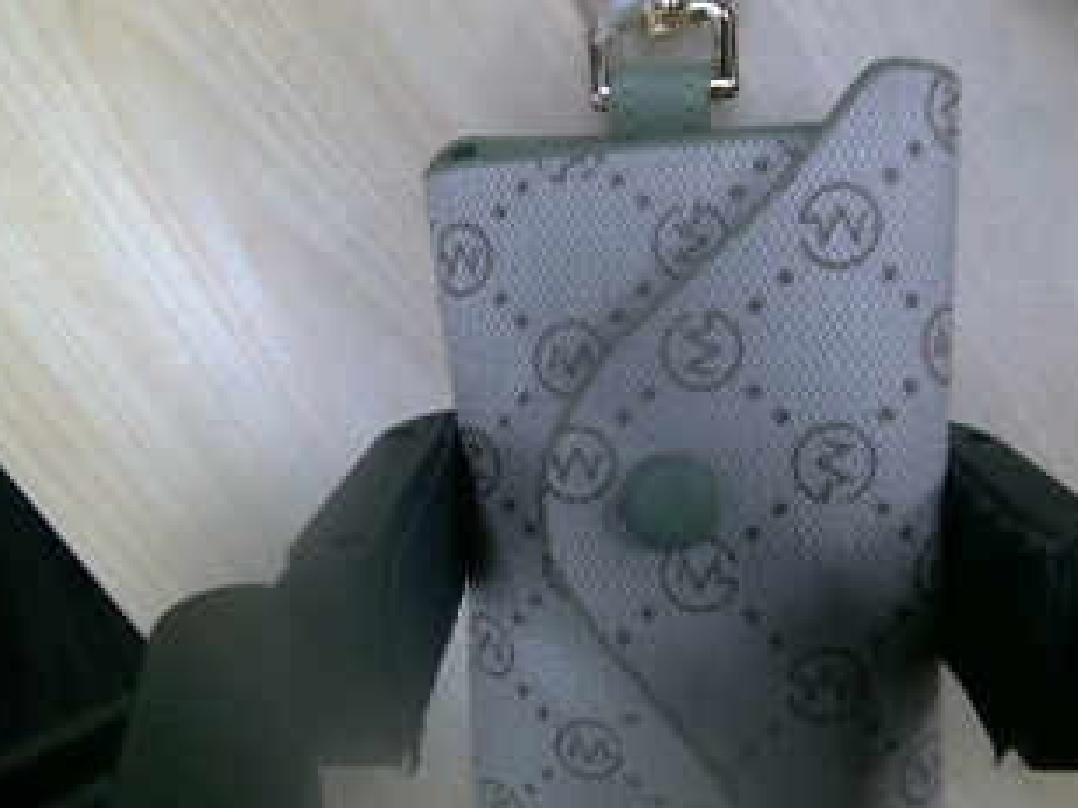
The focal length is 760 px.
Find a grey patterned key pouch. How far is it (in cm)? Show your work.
Pixel: (698, 278)
Opposite edges: (467, 449), (943, 449)
Size in the image = 943 − 467 = 476 px
True size ≈ 5.0 cm
Distance from the camera = focal length × true size / size in the image = 760 × 5.0 / 476 = 8.0 cm
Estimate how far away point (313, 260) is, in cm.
12.1
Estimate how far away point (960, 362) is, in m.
0.11
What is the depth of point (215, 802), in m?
0.05
